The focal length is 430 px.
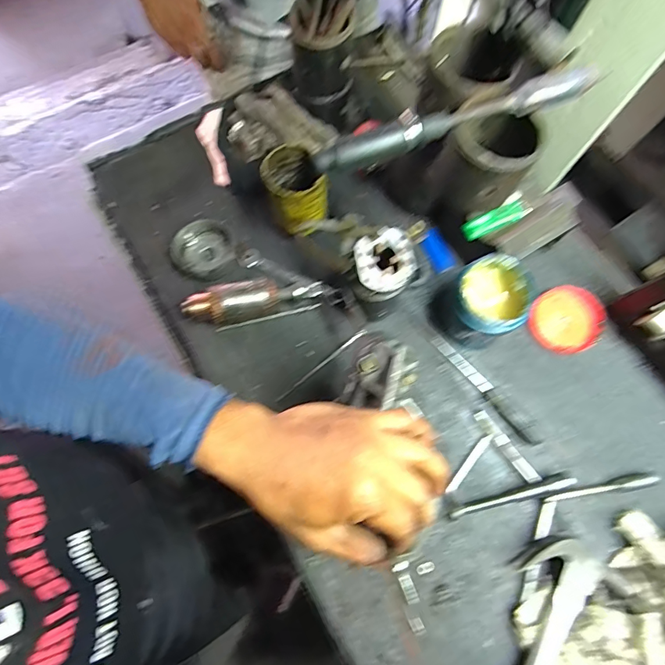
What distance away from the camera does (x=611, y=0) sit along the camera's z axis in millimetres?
558

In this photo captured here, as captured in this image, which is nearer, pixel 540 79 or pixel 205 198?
pixel 540 79

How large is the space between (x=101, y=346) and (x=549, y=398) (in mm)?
530

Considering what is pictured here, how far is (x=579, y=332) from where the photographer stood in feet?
1.939

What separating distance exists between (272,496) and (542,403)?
433 mm

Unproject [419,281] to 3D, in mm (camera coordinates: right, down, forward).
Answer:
(104, -62, 519)

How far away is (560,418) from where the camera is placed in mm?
563

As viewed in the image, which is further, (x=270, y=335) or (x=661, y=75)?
(x=661, y=75)

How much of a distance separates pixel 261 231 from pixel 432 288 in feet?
0.873

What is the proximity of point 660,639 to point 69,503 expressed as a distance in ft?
1.909

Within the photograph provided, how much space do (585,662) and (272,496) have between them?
1.410 ft

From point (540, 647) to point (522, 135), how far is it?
55.2cm

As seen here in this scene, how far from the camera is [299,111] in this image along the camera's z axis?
2.048ft

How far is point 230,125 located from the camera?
2.194 ft

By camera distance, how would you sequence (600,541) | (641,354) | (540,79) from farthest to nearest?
(641,354), (600,541), (540,79)

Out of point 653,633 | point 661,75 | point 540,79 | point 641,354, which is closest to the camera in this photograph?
point 540,79

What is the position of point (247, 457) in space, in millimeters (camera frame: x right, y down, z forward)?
(-55, 81, 281)

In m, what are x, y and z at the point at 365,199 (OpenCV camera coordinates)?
(0.050, -0.202, 0.658)

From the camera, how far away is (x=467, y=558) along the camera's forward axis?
512mm

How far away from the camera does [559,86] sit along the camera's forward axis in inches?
15.69

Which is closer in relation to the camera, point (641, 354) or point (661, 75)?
point (641, 354)

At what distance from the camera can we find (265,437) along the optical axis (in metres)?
0.291

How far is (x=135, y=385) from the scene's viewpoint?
293 mm
